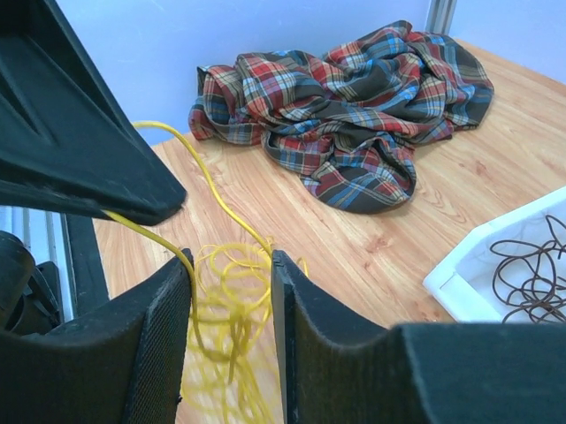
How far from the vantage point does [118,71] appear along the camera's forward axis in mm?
515

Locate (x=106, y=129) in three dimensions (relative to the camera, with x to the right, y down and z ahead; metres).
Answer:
(-0.051, -0.024, 0.105)

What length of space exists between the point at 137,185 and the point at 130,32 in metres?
0.487

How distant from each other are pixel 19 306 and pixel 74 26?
353 mm

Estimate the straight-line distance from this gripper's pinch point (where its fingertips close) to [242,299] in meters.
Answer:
0.246

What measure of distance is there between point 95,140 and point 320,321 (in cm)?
7.6

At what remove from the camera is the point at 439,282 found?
1.128ft

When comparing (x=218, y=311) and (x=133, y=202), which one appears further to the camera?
(x=218, y=311)

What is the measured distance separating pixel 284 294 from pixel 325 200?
36.9cm

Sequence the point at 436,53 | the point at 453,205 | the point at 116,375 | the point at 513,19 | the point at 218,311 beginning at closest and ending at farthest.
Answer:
the point at 116,375, the point at 218,311, the point at 453,205, the point at 436,53, the point at 513,19

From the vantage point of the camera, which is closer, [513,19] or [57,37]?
[57,37]

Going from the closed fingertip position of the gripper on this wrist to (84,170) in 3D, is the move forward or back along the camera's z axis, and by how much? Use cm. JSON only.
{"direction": "back", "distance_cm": 5.5}

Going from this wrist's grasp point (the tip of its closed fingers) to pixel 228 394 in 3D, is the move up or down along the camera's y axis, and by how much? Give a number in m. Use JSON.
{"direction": "down", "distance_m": 0.137}

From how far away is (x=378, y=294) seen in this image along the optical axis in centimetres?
38.1

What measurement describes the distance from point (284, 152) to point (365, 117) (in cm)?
10.7

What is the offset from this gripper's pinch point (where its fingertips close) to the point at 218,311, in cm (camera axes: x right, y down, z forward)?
(-4.5, 8.0, 22.8)

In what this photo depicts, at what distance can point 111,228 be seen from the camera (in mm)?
459

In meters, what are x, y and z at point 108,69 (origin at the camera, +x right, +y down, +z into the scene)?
(-0.244, -0.199, 0.506)

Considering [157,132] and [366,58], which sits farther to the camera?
[157,132]

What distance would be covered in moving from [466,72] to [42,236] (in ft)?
2.065

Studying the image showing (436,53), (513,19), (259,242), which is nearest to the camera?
(259,242)

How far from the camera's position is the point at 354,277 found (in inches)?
15.57

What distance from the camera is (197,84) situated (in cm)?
58.2

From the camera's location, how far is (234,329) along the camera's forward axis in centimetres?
36.2

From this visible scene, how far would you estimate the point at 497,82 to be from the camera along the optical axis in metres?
0.621

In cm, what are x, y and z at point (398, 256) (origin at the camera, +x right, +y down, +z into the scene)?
(11.9, 4.7, 41.0)

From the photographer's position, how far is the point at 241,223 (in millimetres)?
451
